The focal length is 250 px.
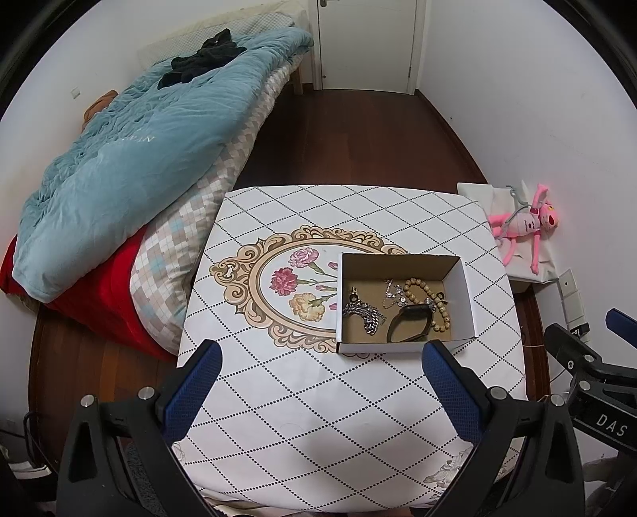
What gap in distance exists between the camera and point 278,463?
249 millimetres

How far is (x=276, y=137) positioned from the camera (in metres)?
1.366

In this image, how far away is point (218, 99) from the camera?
0.499 meters

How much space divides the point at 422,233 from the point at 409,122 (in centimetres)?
152.3

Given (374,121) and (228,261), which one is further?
(374,121)

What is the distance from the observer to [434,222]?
1.412 feet

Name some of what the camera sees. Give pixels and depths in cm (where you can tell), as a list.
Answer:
- silver chain (364, 312)
- thin sparkly chain (391, 290)
- open cardboard box (463, 294): 29.8 cm
- wooden bead bracelet (431, 304)
- blue quilt (131, 151): 33.6 cm
- black band (409, 327)

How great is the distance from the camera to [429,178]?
3.777 ft

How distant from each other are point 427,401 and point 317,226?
34.0 cm

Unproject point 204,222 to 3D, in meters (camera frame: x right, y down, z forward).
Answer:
(-0.249, -0.103, 0.473)

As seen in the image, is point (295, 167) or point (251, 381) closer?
point (251, 381)

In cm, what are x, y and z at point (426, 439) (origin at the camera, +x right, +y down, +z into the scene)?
(14.7, 23.5, 25.5)

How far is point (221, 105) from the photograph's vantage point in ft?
1.619

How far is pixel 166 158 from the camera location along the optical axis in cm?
37.9

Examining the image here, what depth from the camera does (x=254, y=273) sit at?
392 millimetres

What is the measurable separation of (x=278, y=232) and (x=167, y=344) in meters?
0.316

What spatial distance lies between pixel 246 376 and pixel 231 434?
0.092 metres

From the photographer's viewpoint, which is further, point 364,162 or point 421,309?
point 364,162
